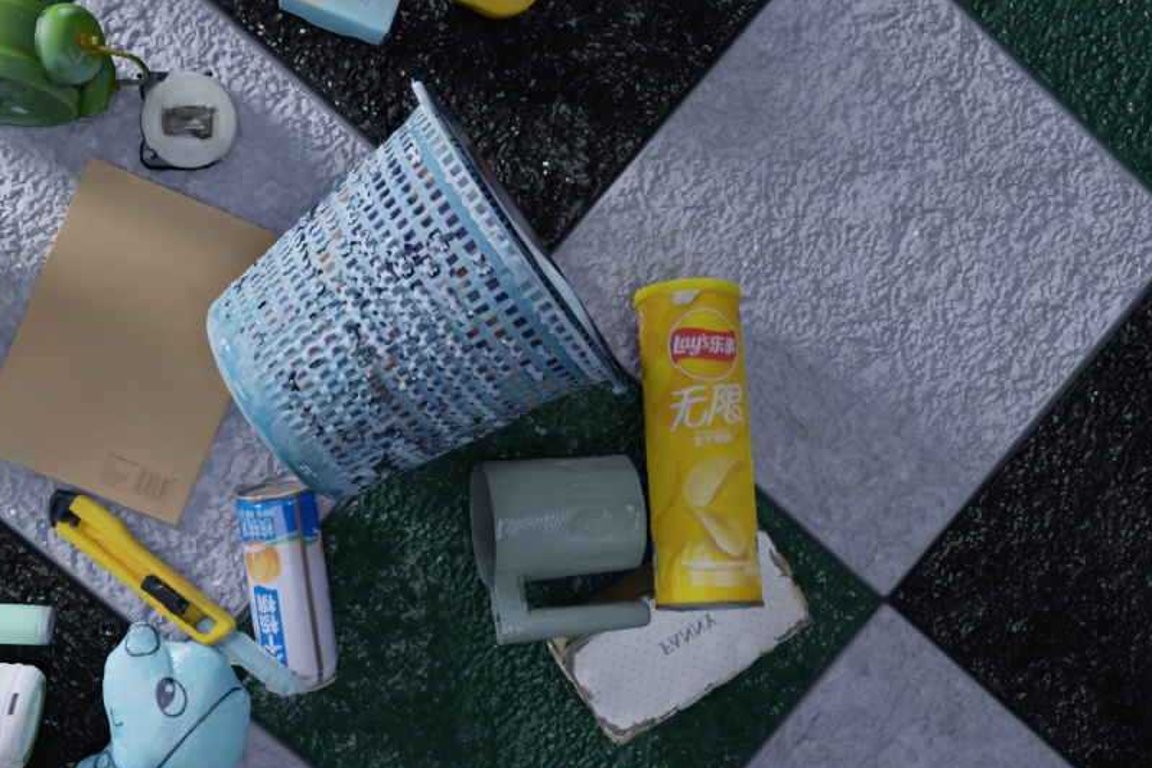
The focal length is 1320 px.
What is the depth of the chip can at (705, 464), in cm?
87.3
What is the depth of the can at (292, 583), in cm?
88.7
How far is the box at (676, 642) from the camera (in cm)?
91.8
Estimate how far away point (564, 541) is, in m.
0.840
